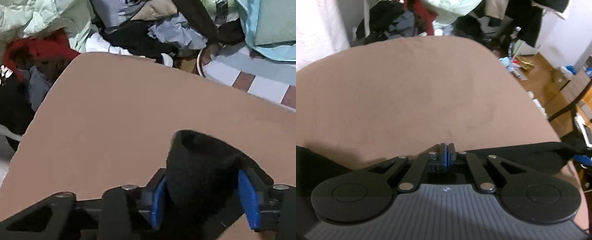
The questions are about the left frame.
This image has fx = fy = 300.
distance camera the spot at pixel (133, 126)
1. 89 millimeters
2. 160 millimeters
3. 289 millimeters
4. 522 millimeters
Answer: 3
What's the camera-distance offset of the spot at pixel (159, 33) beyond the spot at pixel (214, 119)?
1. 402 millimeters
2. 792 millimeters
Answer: 2
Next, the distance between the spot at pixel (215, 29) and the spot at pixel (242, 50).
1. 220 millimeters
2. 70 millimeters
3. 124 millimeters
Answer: 3
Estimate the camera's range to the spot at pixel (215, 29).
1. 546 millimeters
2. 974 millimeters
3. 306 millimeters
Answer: 2
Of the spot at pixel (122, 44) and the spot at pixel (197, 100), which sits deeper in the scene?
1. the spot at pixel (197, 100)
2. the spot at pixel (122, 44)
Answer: 2
